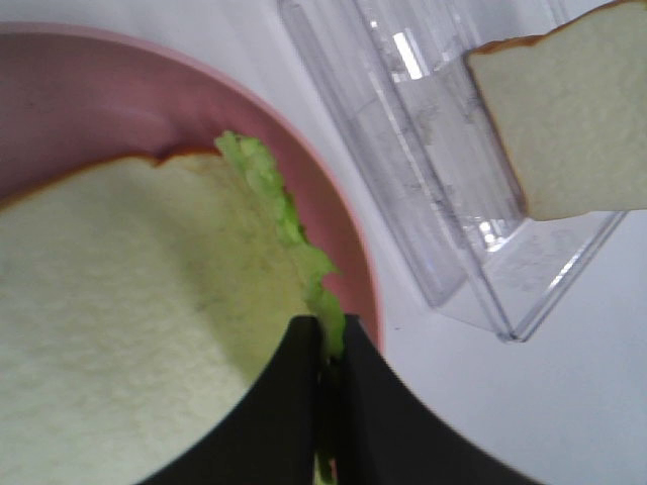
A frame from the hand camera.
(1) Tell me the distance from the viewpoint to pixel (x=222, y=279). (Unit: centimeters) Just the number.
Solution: 17.3
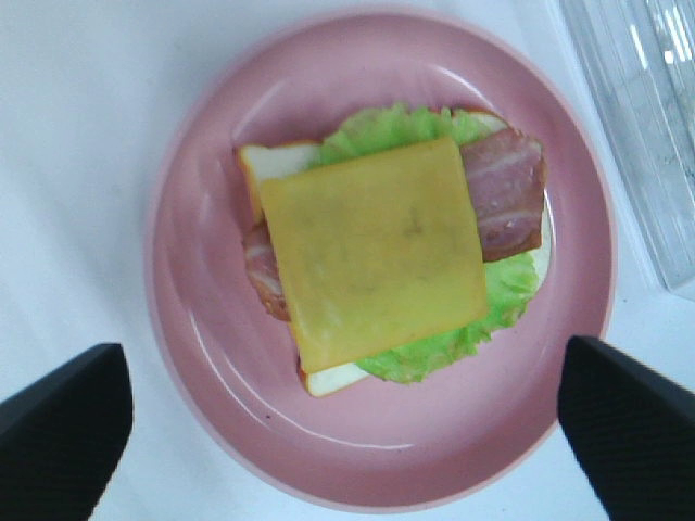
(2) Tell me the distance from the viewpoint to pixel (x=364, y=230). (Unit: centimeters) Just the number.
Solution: 20.5
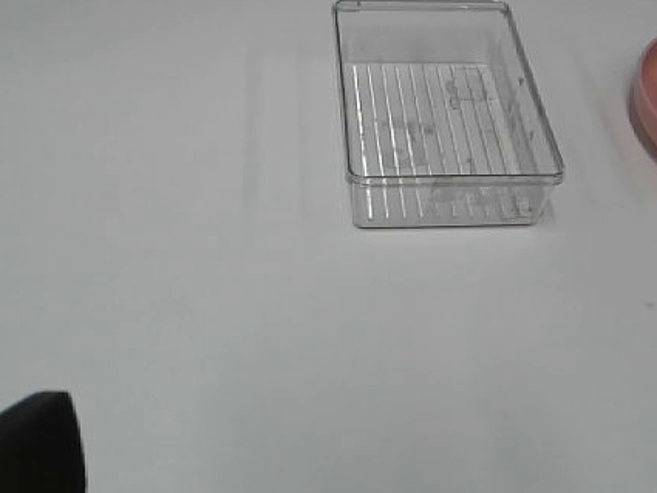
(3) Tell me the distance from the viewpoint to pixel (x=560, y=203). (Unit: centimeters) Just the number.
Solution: 50.0
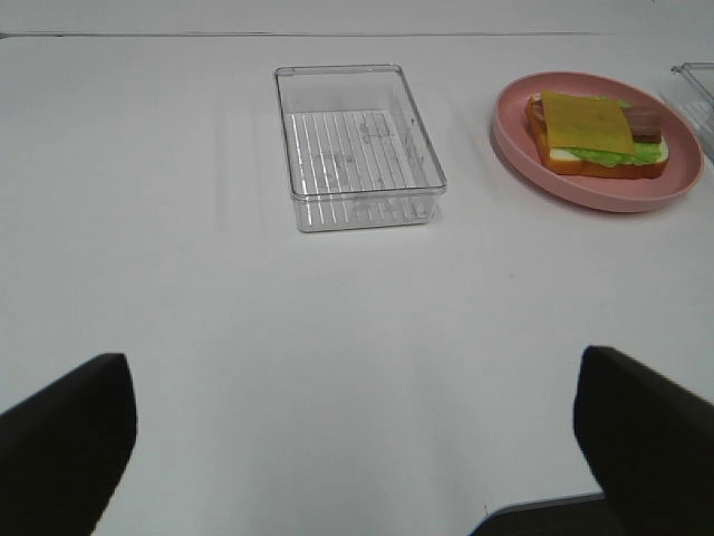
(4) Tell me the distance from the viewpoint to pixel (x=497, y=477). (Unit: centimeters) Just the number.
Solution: 35.7
